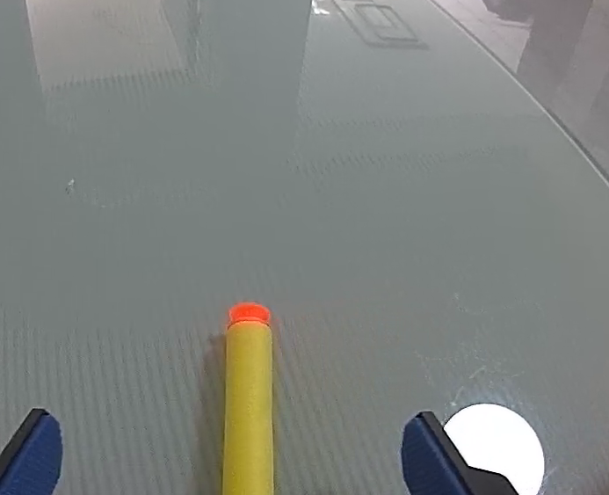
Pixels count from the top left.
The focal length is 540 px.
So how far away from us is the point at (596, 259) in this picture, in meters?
Around 0.208 m.

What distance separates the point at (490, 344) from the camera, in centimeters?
Approximately 17.1 cm.

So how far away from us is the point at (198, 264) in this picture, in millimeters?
Around 175 mm.

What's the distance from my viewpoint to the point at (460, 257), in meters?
Estimated at 0.195 m.

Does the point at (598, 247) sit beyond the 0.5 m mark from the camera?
No.

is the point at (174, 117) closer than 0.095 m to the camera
No.

